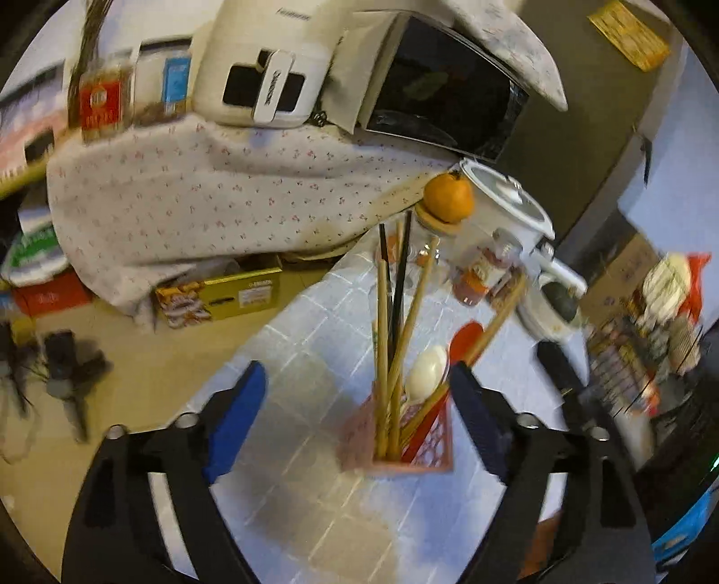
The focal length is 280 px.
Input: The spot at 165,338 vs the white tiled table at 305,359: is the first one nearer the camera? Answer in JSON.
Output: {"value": false}
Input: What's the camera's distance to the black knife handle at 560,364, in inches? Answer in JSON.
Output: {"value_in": 5.1}
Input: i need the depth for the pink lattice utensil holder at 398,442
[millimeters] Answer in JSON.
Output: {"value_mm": 204}
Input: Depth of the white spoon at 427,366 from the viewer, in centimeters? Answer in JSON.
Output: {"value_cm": 21.8}
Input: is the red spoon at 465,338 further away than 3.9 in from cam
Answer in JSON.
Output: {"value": true}
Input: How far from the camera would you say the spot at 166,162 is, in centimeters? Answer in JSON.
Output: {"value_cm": 32.6}
